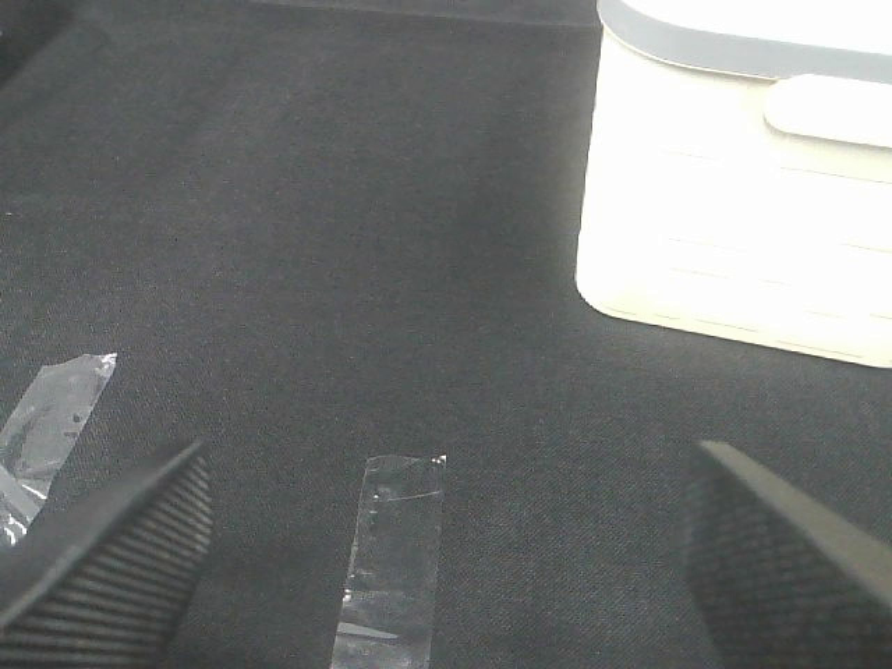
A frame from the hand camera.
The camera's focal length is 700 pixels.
Measured only along the gripper's pointing direction, how far away from the fingertips is the white bin seen at (739, 209)? Answer in mm. around 241 mm
what's the side-to-side gap from the fingers to the white bin seen at (739, 209)
Answer in mm. right by 151 mm
